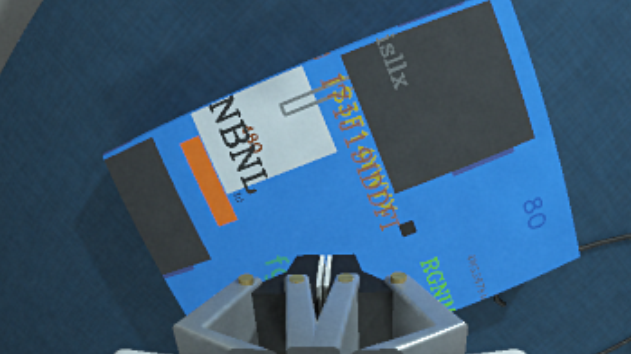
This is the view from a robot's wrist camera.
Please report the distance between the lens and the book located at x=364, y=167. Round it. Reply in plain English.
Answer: The book located at x=364, y=167 is at a depth of 21 cm.
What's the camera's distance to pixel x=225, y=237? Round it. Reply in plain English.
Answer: The range from the camera to pixel x=225, y=237 is 22 cm.
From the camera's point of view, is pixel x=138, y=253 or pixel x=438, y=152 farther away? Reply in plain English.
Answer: As for pixel x=438, y=152 and pixel x=138, y=253, the farther away is pixel x=138, y=253.
